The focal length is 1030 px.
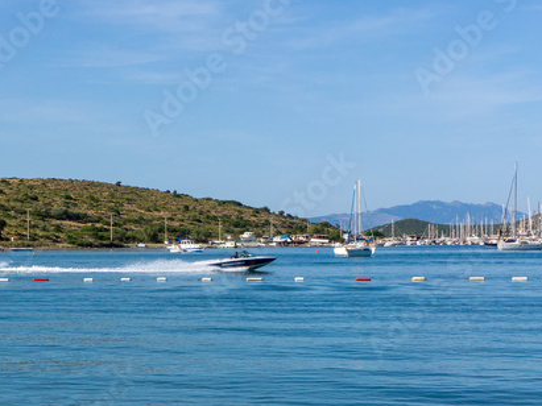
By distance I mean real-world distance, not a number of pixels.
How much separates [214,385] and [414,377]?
218 inches

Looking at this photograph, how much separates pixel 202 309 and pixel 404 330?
1648 centimetres

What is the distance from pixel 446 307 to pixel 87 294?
84.2ft

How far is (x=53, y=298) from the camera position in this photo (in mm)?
66961

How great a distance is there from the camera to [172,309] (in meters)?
56.8

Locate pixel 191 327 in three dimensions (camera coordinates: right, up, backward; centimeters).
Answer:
(-341, -539, -4429)

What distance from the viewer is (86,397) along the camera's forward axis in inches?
913

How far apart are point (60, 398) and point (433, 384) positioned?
951 centimetres

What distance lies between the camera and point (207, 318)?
164ft

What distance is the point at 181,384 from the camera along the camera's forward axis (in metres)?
25.9

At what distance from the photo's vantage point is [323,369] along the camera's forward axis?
29.2 metres

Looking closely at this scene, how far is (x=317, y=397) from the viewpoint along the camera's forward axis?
23710mm

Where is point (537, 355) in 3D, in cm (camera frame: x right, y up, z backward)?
(843, -492, -3420)

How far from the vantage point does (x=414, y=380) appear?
27115 millimetres

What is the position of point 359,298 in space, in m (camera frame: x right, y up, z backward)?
(5.71, -6.33, -68.79)

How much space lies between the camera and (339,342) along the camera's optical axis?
38076 mm

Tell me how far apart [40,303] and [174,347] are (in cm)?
2775

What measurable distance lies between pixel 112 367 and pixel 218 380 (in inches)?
169
